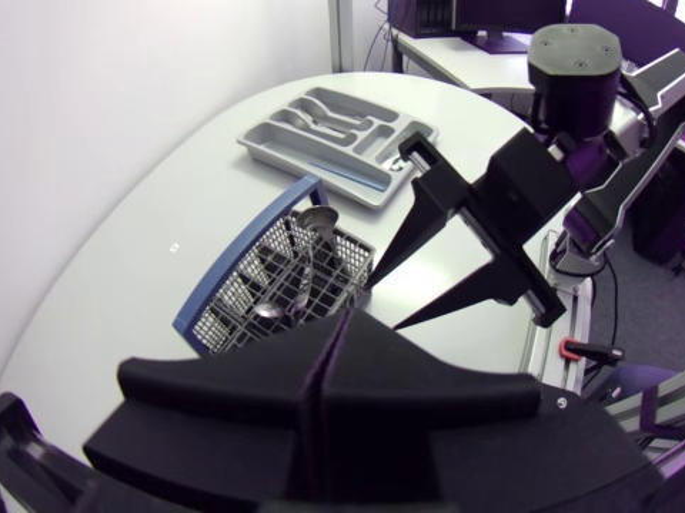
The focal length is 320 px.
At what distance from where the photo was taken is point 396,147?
0.658 m

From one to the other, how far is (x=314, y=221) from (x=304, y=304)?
89mm

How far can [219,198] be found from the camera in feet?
2.046

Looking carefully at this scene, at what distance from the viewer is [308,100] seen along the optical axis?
0.728 metres

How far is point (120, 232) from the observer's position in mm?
592

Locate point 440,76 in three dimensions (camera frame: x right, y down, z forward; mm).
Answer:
(352, -656, 1010)

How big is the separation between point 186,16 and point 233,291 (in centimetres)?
71.7

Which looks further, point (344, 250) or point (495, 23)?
point (495, 23)

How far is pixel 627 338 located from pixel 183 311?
5.359ft

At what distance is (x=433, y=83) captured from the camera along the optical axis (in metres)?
0.864

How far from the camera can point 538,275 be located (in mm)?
183

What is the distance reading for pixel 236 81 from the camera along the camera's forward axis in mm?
855

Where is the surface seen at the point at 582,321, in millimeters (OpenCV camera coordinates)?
(364, 108, 389)

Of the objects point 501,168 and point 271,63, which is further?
point 271,63

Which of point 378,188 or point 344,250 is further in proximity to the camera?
point 378,188

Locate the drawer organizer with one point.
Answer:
(277,143)

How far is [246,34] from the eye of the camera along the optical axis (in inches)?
30.90

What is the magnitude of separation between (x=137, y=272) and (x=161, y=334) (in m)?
0.152
